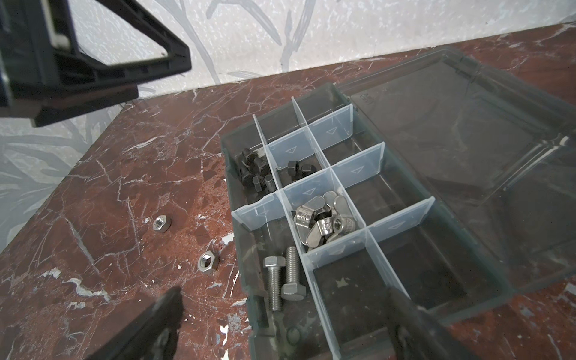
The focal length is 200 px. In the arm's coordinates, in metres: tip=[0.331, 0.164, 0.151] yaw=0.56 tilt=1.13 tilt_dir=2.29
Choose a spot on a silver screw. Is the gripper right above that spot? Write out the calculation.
Silver screw: at (274, 263)
Spot straight below the gripper: (322, 320)
Gap right in the image: about -0.041 m
Gap up in the image: about 0.049 m
Image right, in the arm's axes = (cos(yaw), sin(yaw)) = (cos(0.56), sin(0.56)) = (0.847, 0.531)
Image up, in the arm's axes = (-sin(yaw), cos(yaw)) = (-0.531, 0.847)
Move = gap right * image right + gap up * image up = -0.041 * (0.847, 0.531) + 0.049 * (-0.531, 0.847) = (-0.061, 0.020) m
New position = tip + move = (0.331, 0.164) + (-0.061, 0.020) = (0.270, 0.184) m
Length of the move = sqrt((-0.061)^2 + 0.020^2) = 0.064 m
Lined up (within 0.02 m)? 0.064 >= 0.02, so no
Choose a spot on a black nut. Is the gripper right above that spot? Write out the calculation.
Black nut: at (292, 164)
Spot straight below the gripper: (322, 320)
Gap right in the image: about -0.016 m
Gap up in the image: about 0.176 m
Image right, in the arm's axes = (cos(yaw), sin(yaw)) = (cos(0.56), sin(0.56)) = (0.847, 0.531)
Image up, in the arm's axes = (-sin(yaw), cos(yaw)) = (-0.531, 0.847)
Move = gap right * image right + gap up * image up = -0.016 * (0.847, 0.531) + 0.176 * (-0.531, 0.847) = (-0.107, 0.141) m
New position = tip + move = (0.331, 0.164) + (-0.107, 0.141) = (0.224, 0.305) m
Length of the move = sqrt((-0.107)^2 + 0.141^2) = 0.177 m
Lined up (within 0.02 m)? 0.177 >= 0.02, so no
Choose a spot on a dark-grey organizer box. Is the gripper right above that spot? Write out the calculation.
Dark-grey organizer box: at (460, 195)
Spot straight below the gripper: (322, 320)
Gap right in the image: about 0.167 m
Gap up in the image: about 0.104 m
Image right, in the arm's axes = (cos(yaw), sin(yaw)) = (cos(0.56), sin(0.56)) = (0.847, 0.531)
Image up, in the arm's axes = (-sin(yaw), cos(yaw)) = (-0.531, 0.847)
Move = gap right * image right + gap up * image up = 0.167 * (0.847, 0.531) + 0.104 * (-0.531, 0.847) = (0.086, 0.177) m
New position = tip + move = (0.331, 0.164) + (0.086, 0.177) = (0.417, 0.341) m
Length of the move = sqrt(0.086^2 + 0.177^2) = 0.197 m
Lined up (within 0.02 m)? 0.197 >= 0.02, so no
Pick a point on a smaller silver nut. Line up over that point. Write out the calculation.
Smaller silver nut: at (163, 221)
Spot straight below the gripper: (322, 320)
Gap right in the image: about -0.235 m
Gap up in the image: about 0.130 m
Image right, in the arm's axes = (cos(yaw), sin(yaw)) = (cos(0.56), sin(0.56)) = (0.847, 0.531)
Image up, in the arm's axes = (-sin(yaw), cos(yaw)) = (-0.531, 0.847)
Move = gap right * image right + gap up * image up = -0.235 * (0.847, 0.531) + 0.130 * (-0.531, 0.847) = (-0.268, -0.015) m
New position = tip + move = (0.331, 0.164) + (-0.268, -0.015) = (0.063, 0.149) m
Length of the move = sqrt((-0.268)^2 + (-0.015)^2) = 0.268 m
Already lined up (within 0.02 m)? 0.268 >= 0.02, so no
